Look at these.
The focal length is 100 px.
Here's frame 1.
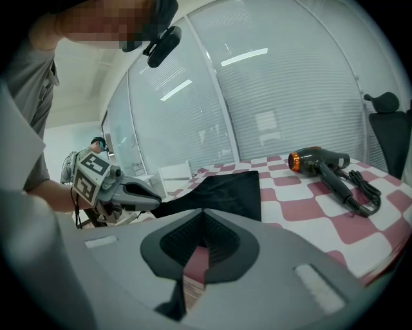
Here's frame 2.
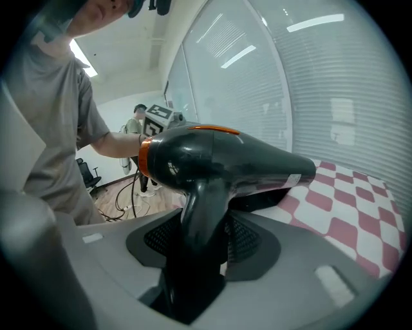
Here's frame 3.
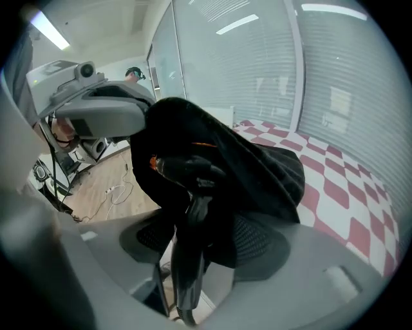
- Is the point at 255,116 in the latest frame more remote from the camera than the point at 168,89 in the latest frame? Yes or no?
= no
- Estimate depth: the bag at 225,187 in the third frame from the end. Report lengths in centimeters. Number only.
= 33.3
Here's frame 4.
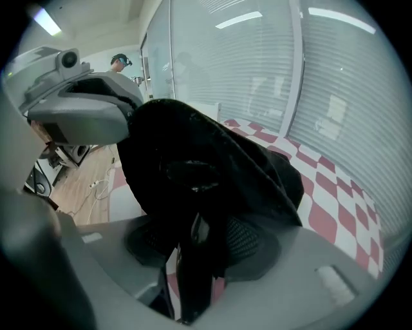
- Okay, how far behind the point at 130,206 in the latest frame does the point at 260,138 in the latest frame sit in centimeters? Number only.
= 19.7
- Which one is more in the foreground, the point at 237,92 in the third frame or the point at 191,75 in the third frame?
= point at 237,92 in the third frame
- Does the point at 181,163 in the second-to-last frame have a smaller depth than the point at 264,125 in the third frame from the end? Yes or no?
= yes
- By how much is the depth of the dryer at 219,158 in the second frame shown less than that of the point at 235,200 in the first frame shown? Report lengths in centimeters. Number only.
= 16.5
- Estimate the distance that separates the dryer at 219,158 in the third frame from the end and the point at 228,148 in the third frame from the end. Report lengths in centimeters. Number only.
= 1.1
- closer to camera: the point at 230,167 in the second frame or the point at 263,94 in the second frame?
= point at 230,167 in the second frame
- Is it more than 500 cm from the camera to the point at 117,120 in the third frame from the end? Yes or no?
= no
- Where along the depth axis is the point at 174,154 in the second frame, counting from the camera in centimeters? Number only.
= 8.0
